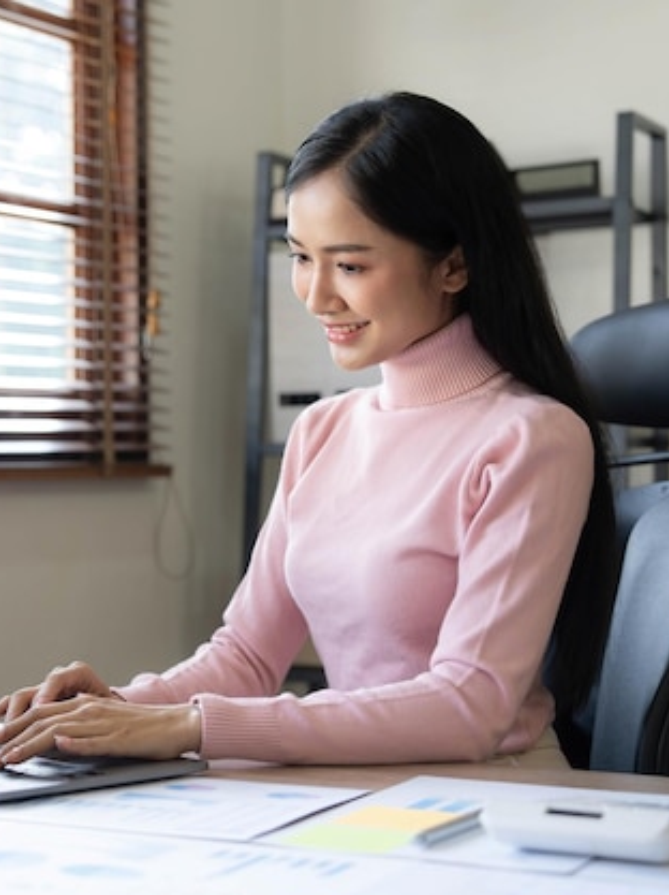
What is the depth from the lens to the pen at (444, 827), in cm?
107.9
